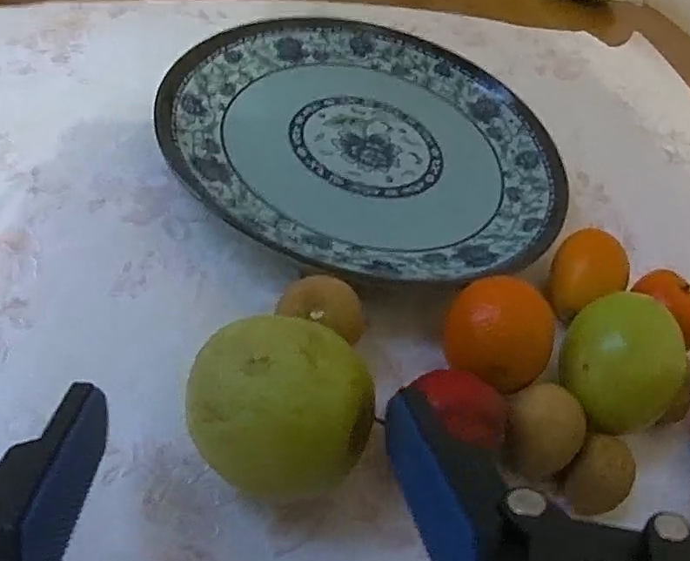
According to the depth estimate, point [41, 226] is 0.164 meters from the camera.
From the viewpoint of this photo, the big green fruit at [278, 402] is 0.099 meters away.
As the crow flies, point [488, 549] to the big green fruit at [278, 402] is 0.048 meters.
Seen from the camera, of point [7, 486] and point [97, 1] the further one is point [97, 1].
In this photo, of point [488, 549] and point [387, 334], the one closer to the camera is point [488, 549].
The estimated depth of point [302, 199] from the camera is 0.192 meters.
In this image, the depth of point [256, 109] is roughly 0.219 meters.
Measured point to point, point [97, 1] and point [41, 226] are 0.209 meters apart.
